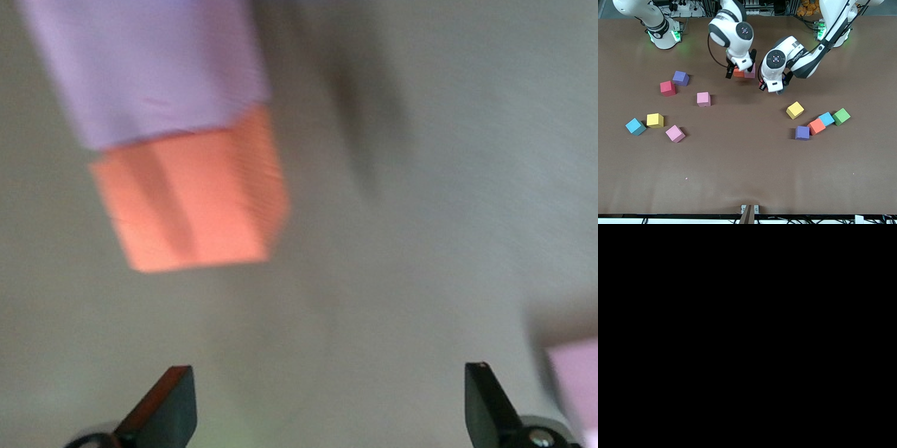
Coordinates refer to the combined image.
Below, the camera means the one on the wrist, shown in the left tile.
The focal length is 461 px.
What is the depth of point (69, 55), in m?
0.17
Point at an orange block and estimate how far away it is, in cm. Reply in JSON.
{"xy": [193, 200], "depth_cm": 19.1}
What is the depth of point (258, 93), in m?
0.23
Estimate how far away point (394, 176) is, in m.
0.25
